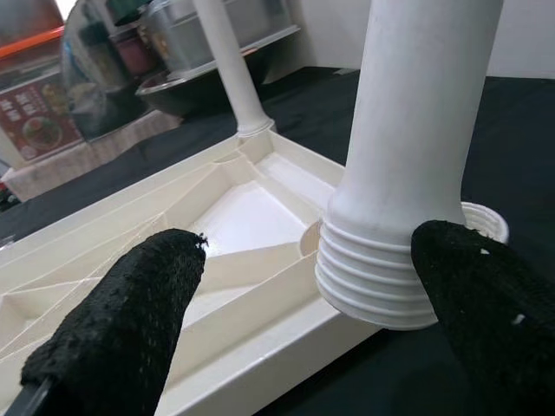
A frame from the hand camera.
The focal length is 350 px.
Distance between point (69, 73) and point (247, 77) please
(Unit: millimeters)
676mm

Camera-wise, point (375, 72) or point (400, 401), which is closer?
point (375, 72)

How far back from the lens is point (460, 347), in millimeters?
75mm

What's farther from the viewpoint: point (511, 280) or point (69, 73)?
point (69, 73)

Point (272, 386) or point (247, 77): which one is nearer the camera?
point (272, 386)

